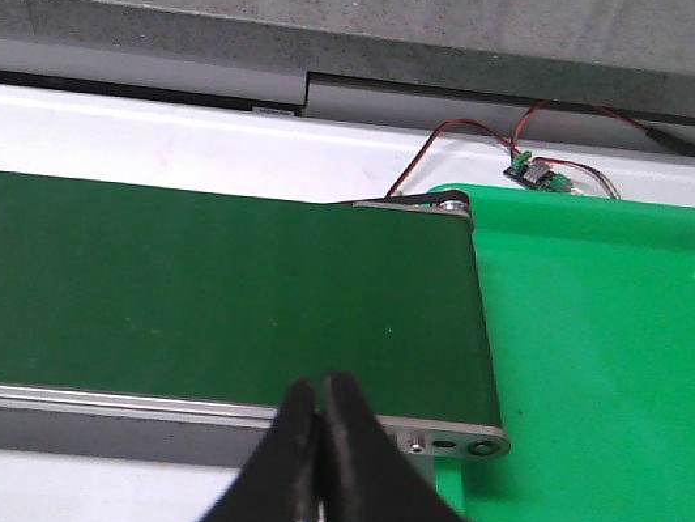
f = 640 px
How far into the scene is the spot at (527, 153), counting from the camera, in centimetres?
56.4 centimeters
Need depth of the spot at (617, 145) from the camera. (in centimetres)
60.6 centimeters
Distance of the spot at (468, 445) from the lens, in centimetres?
32.3 centimeters
